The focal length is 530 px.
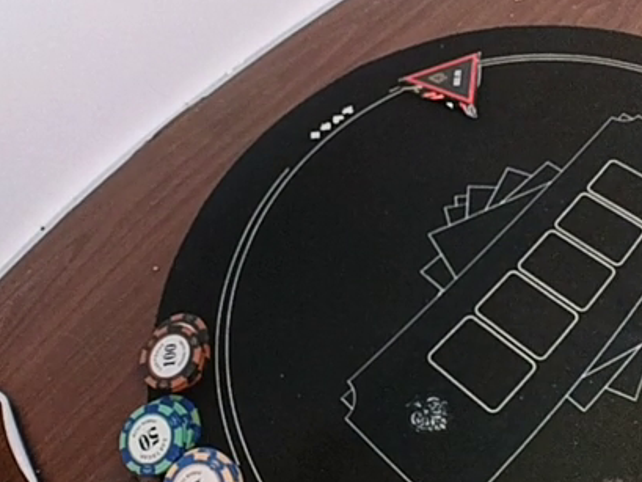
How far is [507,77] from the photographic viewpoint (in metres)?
0.36

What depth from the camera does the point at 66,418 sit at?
298 millimetres

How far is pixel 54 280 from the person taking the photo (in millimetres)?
378

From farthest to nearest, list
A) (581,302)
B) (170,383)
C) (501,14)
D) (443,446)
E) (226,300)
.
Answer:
(501,14), (226,300), (170,383), (581,302), (443,446)

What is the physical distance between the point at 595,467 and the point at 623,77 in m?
0.28

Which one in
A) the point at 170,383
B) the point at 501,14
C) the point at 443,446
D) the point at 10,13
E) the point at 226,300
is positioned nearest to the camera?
the point at 443,446

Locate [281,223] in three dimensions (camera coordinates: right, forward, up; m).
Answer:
(-0.025, 0.339, 0.011)

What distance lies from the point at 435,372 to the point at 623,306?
0.10 metres

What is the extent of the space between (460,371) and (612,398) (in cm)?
7.6

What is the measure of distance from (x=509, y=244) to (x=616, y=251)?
61 mm

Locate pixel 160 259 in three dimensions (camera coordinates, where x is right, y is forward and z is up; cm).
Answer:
(-11.1, 35.6, -1.3)

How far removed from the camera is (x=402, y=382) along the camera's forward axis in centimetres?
25.2

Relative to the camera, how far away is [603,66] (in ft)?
1.14

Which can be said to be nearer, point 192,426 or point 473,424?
point 473,424

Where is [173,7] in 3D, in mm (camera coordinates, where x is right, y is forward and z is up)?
(-133, 428, 206)

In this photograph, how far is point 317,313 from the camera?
0.955 ft

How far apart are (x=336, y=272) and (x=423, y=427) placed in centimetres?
10.5

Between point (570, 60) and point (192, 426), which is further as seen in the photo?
point (570, 60)

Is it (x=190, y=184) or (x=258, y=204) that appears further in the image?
(x=190, y=184)

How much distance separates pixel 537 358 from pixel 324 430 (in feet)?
0.36

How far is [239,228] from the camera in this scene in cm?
34.7

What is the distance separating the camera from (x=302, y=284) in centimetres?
30.6

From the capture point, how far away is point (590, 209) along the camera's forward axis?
278 mm
